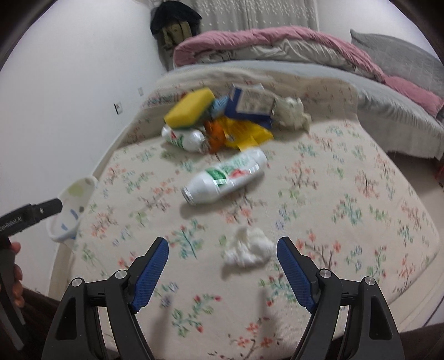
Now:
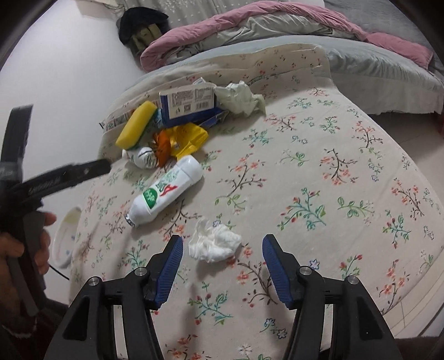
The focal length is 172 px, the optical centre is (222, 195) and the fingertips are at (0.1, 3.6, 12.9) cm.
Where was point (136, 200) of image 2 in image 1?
[201, 177]
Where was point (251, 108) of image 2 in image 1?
[300, 124]
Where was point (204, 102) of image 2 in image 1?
[264, 107]
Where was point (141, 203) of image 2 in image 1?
[209, 180]
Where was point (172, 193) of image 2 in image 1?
[244, 177]
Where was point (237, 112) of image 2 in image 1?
[288, 124]
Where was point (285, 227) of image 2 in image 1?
[336, 220]
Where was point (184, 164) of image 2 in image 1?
[253, 154]
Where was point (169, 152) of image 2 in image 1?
[224, 142]
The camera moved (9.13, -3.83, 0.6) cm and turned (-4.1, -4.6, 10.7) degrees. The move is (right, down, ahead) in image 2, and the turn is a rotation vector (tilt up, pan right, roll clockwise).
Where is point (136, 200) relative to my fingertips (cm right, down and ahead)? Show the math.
Match in image 1: (201, 177)
Lens distortion: too large to triangulate
Depth by eye ≈ 19.2 cm
Right of the camera ≈ -10.6 cm
Down from the camera ≈ 0.7 cm
Offset = (right, down, depth) - fingertips = (-10.6, 0.7, 19.2) - (0.1, 3.6, 12.9) = (-10.7, -2.9, 6.3) cm
Between the fingers? no
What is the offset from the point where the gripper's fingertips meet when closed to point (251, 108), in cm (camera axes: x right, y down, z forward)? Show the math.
Match in image 1: (300, 124)
Lens distortion: too large to triangulate
Depth by eye ≈ 25.4 cm
Right of the camera ≈ 4.8 cm
Down from the camera ≈ -14.4 cm
Offset = (right, down, depth) - fingertips = (4.8, -14.4, 25.4) - (0.1, 3.6, 12.9) = (4.7, -18.0, 12.5) cm
Between the fingers? no
